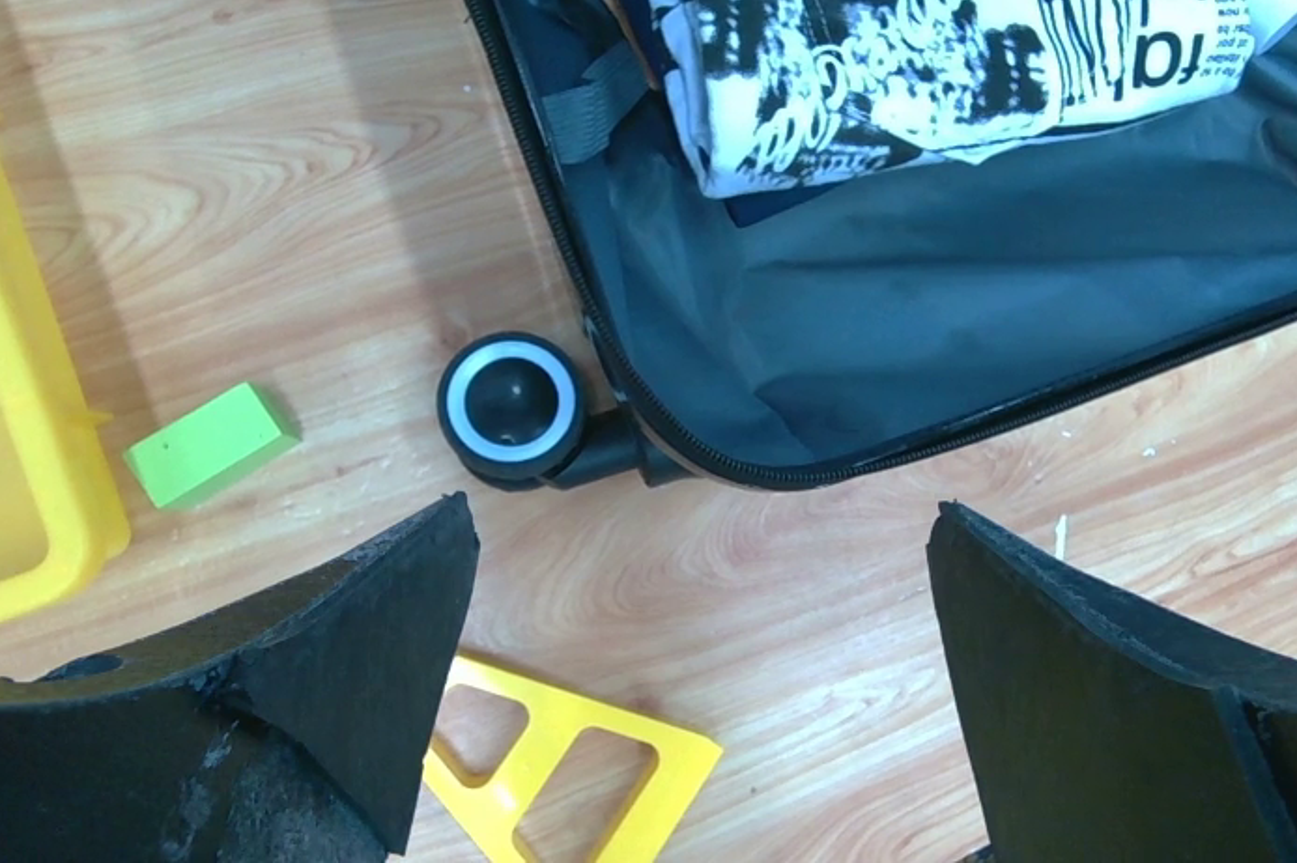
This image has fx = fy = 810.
Q1. If the small green block located at [212, 443] is towed to the left on screen, is it being pulled toward the black wheel?
A1. No

Q2. If the black wheel is going to bump into the small green block located at [212, 443] by moving sideways, it has to move which way in the picture, right or left?
A2. Left

